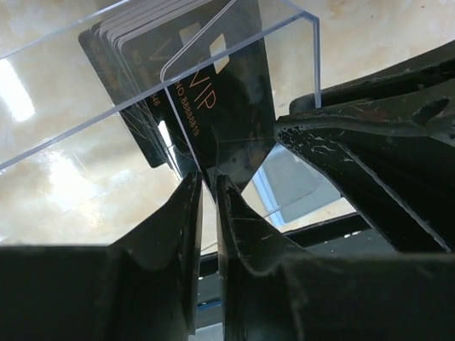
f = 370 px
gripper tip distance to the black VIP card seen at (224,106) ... 1.3 inches
